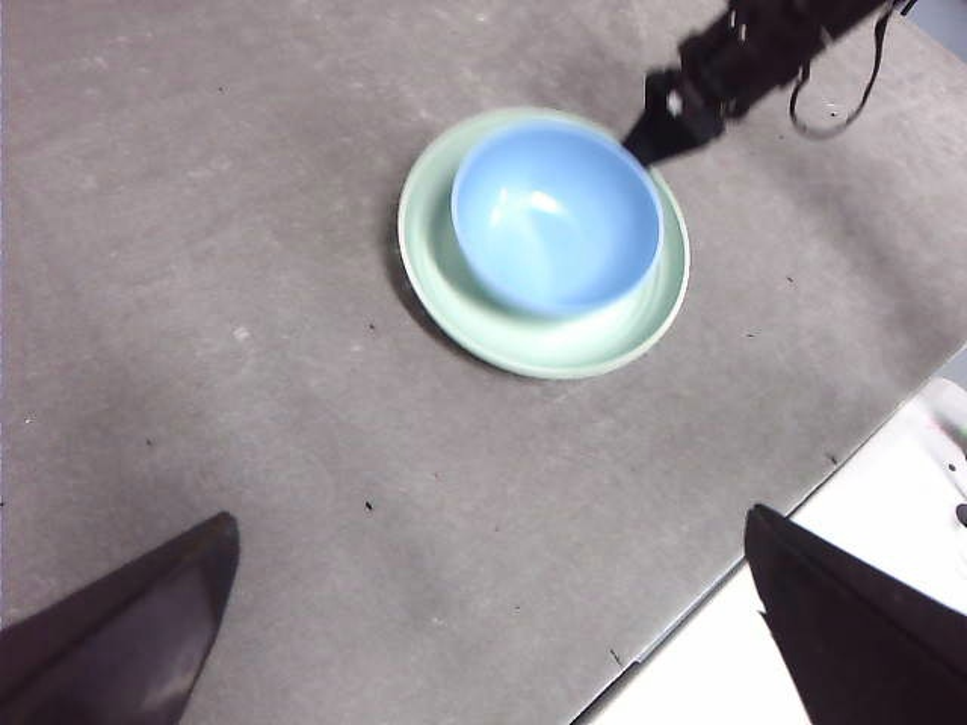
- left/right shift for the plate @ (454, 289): 2.9cm left
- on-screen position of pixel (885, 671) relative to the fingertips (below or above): below
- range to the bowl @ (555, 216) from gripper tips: 41.8cm
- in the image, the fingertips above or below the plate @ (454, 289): below
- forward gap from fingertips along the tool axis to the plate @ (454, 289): 35.0cm
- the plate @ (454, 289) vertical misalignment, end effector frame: 4.5cm down
